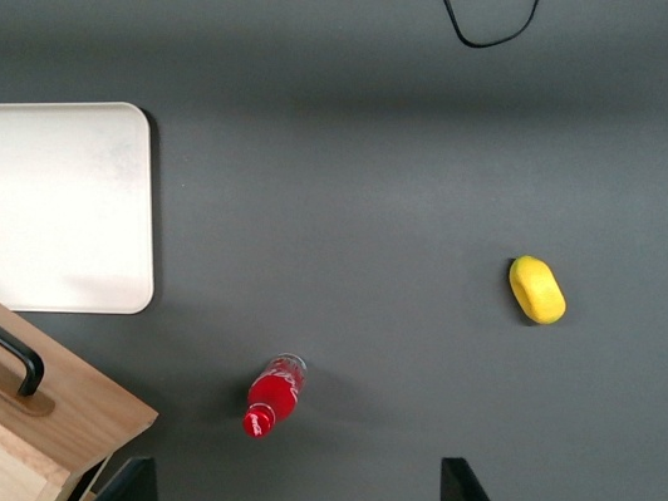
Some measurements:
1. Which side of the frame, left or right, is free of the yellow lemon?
left
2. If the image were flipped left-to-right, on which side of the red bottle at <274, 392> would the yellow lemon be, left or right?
left
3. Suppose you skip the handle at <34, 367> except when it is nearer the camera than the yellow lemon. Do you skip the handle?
no
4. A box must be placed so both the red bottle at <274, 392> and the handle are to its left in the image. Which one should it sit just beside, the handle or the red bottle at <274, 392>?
the red bottle
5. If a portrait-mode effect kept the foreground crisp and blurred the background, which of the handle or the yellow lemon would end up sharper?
the handle
